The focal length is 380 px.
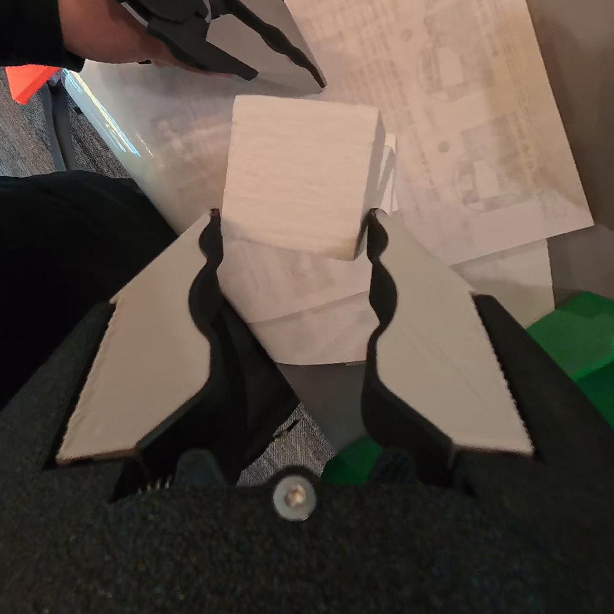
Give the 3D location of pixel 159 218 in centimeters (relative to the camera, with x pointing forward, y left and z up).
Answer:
(35.3, 14.2, 8.8)

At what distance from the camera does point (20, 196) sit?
0.871 ft

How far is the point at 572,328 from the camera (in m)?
0.256

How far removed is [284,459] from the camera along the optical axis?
1390 mm

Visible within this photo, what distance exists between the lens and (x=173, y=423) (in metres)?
0.068

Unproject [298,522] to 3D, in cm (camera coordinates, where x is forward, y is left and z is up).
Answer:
(5.6, 0.1, -2.8)

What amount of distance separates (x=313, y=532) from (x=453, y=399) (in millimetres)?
34

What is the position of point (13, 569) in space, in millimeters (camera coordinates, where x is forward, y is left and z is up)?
(53, 37, -32)

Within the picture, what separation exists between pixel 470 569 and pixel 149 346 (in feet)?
0.210

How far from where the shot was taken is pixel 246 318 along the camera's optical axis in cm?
36.2

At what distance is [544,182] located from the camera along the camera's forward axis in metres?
0.273

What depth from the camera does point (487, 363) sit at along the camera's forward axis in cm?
8.0

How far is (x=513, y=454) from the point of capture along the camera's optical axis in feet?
0.217

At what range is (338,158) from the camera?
0.118m
